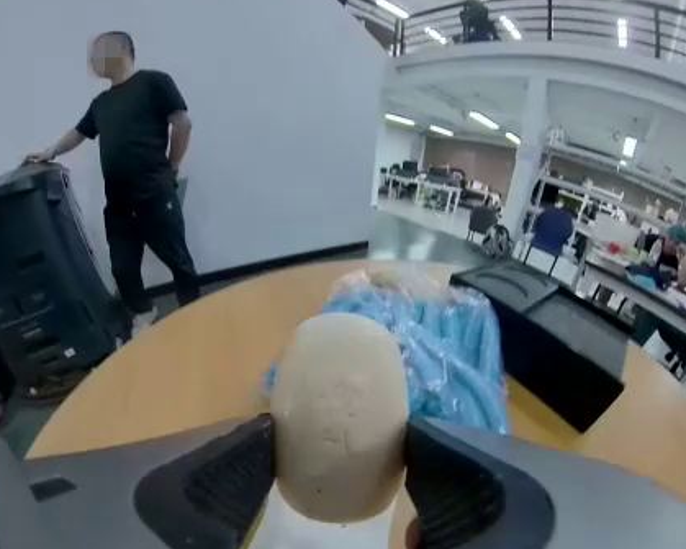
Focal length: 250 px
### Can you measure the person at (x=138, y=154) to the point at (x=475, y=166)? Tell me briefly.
The distance separating the person at (x=138, y=154) and the point at (x=475, y=166) is roughly 7.07m.

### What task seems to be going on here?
A gripper is picking up or moving a rounded object over a table.

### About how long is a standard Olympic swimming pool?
A standard Olympic swimming pool is 50 metres long.

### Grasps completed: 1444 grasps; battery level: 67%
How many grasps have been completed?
1444 grasps

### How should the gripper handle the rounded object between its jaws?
Hold it with gentle, even pressure on both sides so it doesn't slip or get dented.

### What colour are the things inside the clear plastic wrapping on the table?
They are light blue.

